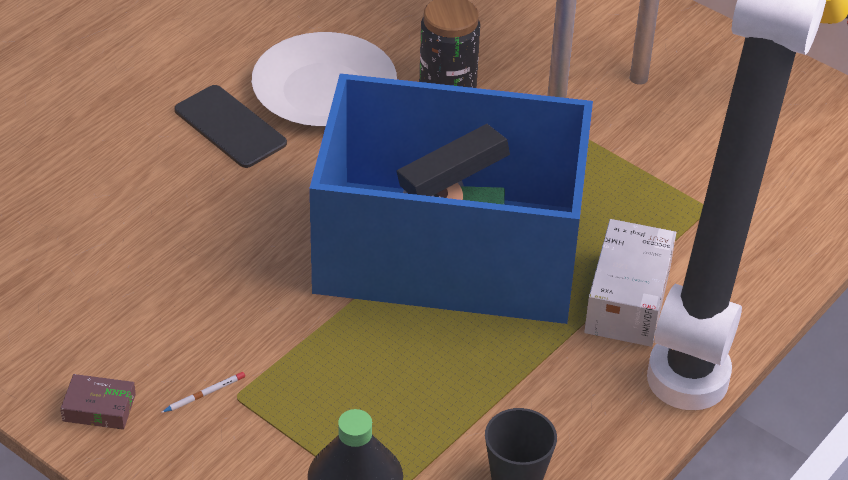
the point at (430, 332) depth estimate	2.2m
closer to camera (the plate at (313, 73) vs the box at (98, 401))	the box
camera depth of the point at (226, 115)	2.4m
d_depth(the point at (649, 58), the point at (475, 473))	0.4m
